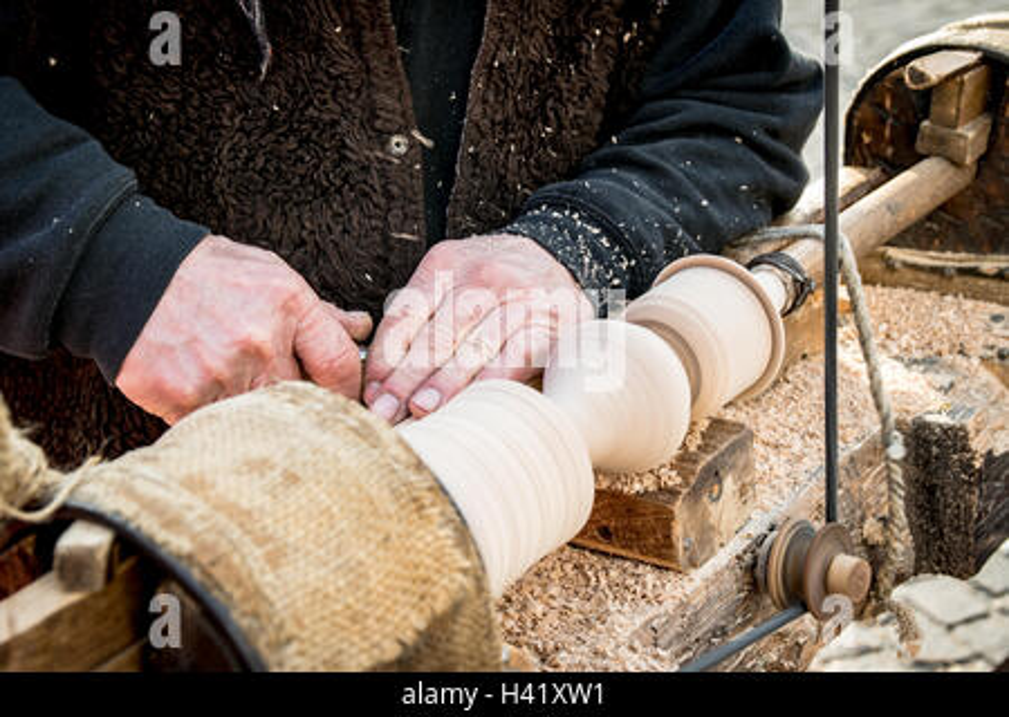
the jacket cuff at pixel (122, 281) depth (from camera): 84.4 cm.
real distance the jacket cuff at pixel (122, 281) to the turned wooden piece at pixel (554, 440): 25.5 cm.
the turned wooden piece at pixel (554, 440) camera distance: 74.6 cm.
